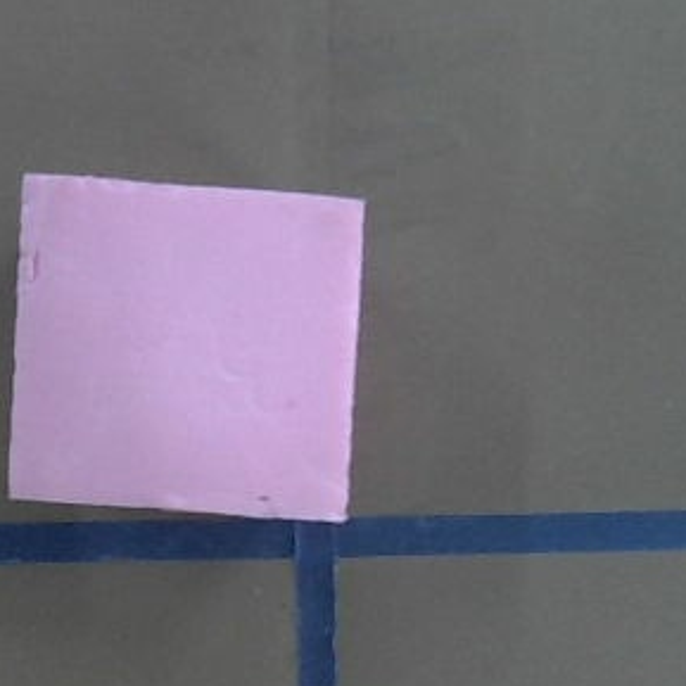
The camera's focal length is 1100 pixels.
grip width for the pink block near [188, 316]:
6 cm
